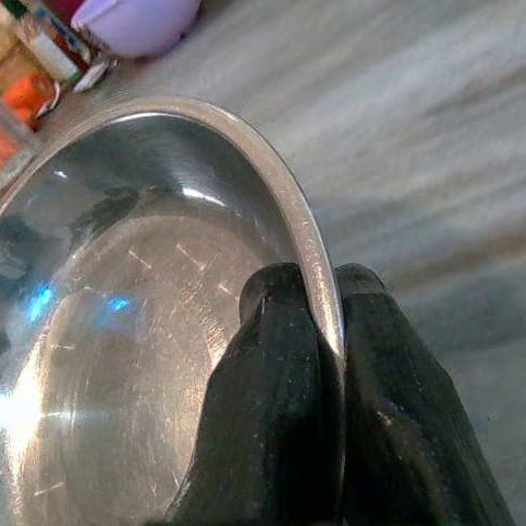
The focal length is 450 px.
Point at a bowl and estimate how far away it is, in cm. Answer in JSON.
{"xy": [137, 27], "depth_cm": 36.3}
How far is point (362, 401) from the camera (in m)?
0.060
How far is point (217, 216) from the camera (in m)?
0.142
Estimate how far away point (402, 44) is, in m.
0.189
